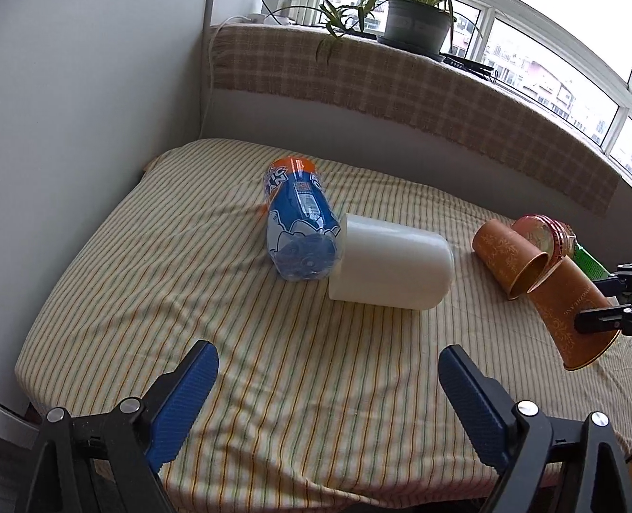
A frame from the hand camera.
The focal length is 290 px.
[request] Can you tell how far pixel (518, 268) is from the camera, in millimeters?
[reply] 259 mm
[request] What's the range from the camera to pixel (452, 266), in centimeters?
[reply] 21.8 cm
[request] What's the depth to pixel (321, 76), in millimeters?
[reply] 437 mm
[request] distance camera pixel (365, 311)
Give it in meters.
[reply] 0.249 m
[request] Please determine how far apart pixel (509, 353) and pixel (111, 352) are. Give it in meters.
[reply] 0.358 m
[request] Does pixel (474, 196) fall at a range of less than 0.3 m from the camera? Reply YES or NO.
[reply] NO
